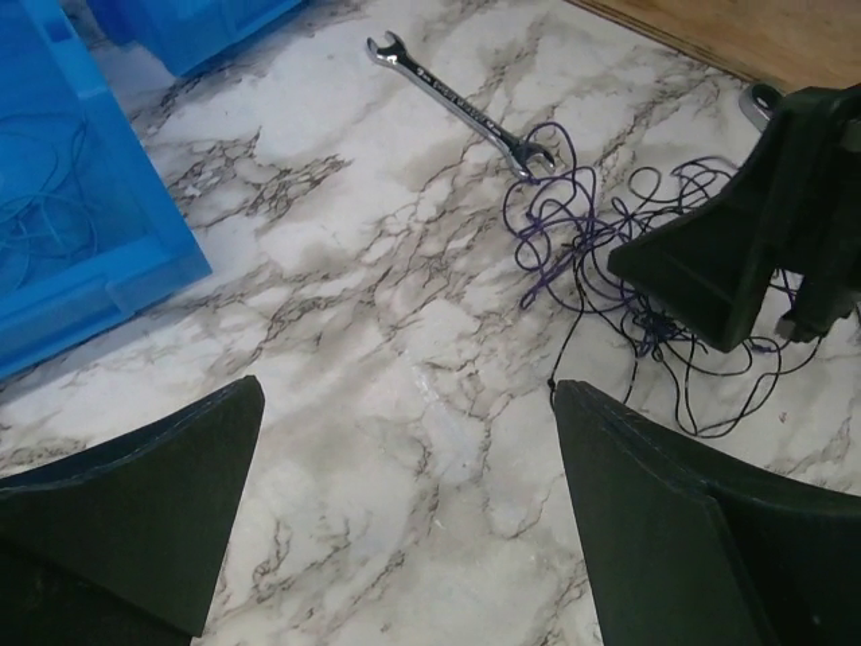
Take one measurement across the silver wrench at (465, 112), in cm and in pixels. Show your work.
Actual span ≈ 13.4 cm
Edge pixels: (368, 38), (530, 161)
Span in pixels = sqrt((530 - 368)^2 + (161 - 38)^2) = 203 px
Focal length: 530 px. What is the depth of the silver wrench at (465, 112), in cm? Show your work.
Depth = focal length * actual span / span in pixels = 530 * 13.4 / 203 = 35.0 cm
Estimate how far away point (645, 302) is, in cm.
32.1
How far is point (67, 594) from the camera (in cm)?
6.9
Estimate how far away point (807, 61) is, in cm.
40.3
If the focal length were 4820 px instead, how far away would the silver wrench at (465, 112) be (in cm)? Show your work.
Depth = focal length * actual span / span in pixels = 4820 * 13.4 / 203 = 318.2 cm
